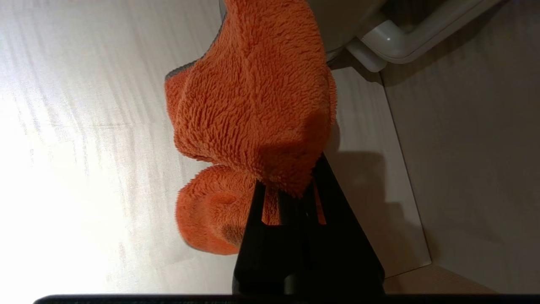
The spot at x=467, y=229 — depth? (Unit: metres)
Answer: Maybe 0.220 metres.
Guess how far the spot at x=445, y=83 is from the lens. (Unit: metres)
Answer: Estimated at 0.200 metres.
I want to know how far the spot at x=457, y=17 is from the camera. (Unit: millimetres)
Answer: Roughly 148 millimetres.
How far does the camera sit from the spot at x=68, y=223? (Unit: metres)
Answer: Looks like 0.251 metres.
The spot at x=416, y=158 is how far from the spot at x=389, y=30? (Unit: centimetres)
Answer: 12.3 centimetres
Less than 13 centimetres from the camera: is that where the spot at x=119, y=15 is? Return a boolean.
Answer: False
